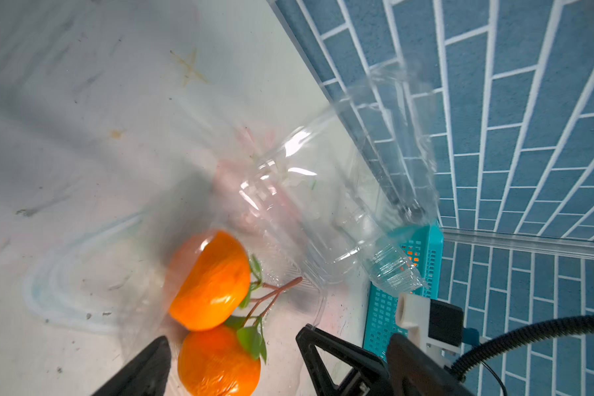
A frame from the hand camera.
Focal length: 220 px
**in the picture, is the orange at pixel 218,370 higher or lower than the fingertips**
In the picture, the orange at pixel 218,370 appears lower than the fingertips.

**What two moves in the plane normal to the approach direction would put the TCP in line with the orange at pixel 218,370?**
Pointing the fingers straight at the orange at pixel 218,370 calls for a shift of 41 mm to the left and 71 mm down.

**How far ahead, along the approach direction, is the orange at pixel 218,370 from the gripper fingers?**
Depth-wise, along the approach, the orange at pixel 218,370 lies in front of the fingers by 26 mm.

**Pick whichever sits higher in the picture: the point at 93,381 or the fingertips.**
In the picture, the fingertips appear higher than the point at 93,381.

